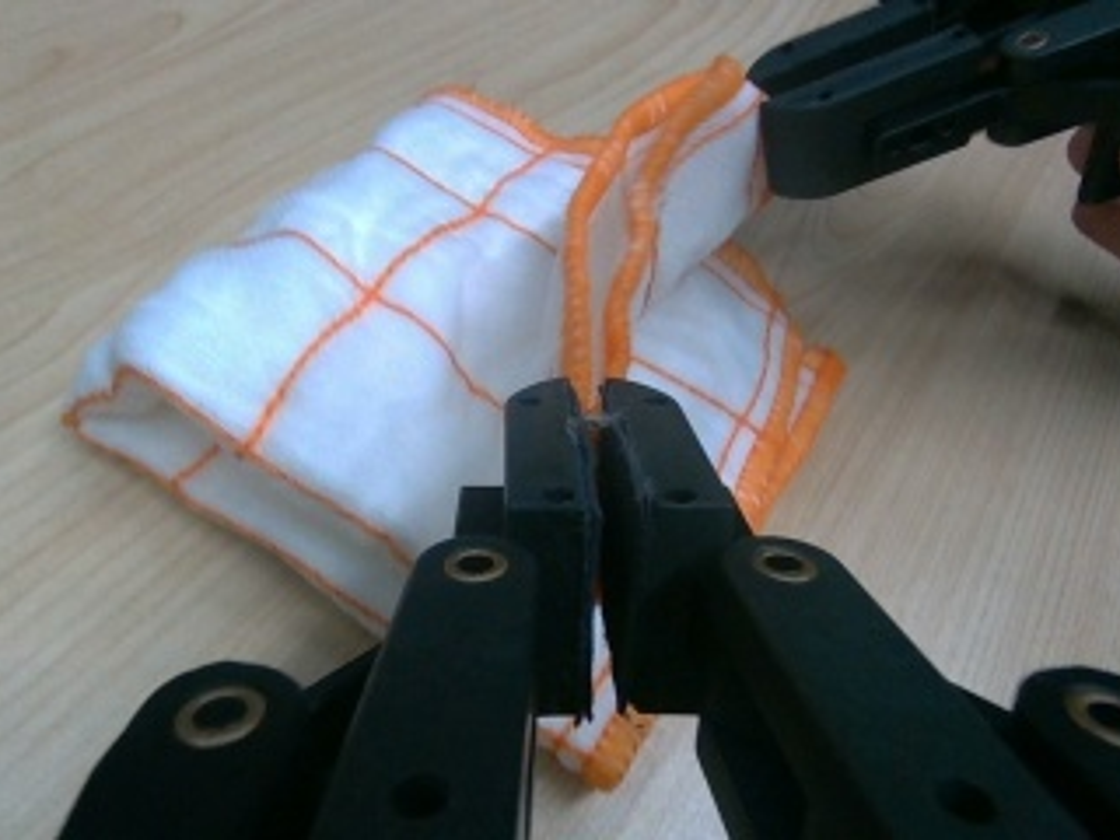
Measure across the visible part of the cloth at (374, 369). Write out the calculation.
Real size ≈ 16.6 cm
Opposite edges: (100, 445), (758, 265)
Size in pixels = √((758 − 100)² + (445 − 265)²) = 682 px
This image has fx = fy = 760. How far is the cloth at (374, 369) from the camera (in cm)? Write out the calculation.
Distance = focal length × real size ÷ size in pixels = 760 × 16.6 ÷ 682 = 18.5 cm
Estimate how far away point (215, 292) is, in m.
0.140
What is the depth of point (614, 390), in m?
0.106
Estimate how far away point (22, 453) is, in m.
0.155
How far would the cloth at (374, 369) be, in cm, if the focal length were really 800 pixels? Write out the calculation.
Distance = focal length × real size ÷ size in pixels = 800 × 16.6 ÷ 682 = 19.5 cm
